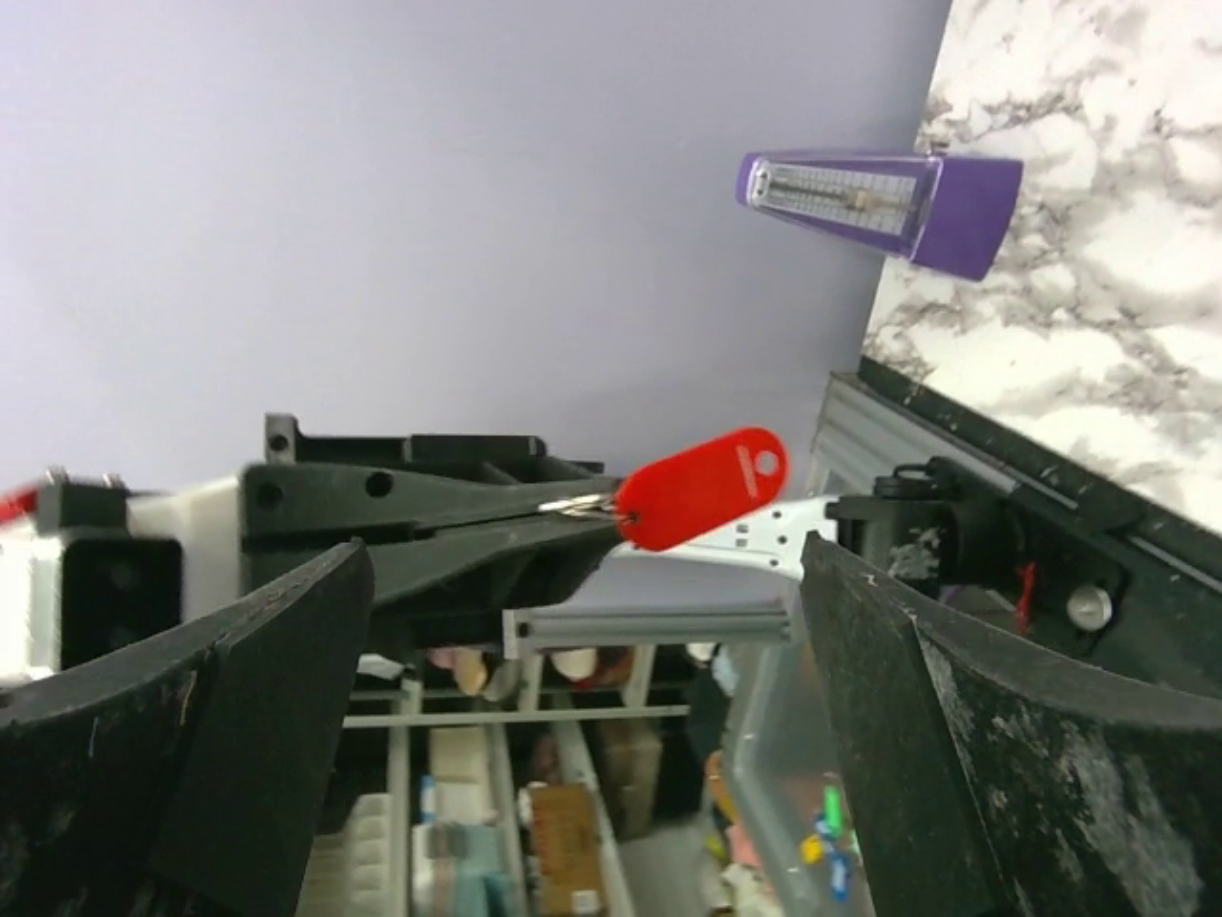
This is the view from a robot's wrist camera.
<question>With the camera looking straight north, which compass direction, west or east, leads from the red tag at (715, 482) toward the purple metronome?</question>
<answer>east</answer>
<question>A shout from the camera bounces off each object. Which of the purple metronome or the red tag at (715, 482) sends its echo back slower?</question>
<answer>the purple metronome</answer>
<question>Which half of the photo should I crop off to remove the purple metronome, left or right?</question>
<answer>right</answer>
<question>Were both items moved onto the same ray from the camera without changing their distances, which would be the occluder, the red tag at (715, 482) or the purple metronome?</question>
<answer>the red tag</answer>
<question>If the photo is trimmed a little at a time from the bottom, which of the purple metronome or the red tag at (715, 482) gets cut off first?</question>
<answer>the red tag</answer>
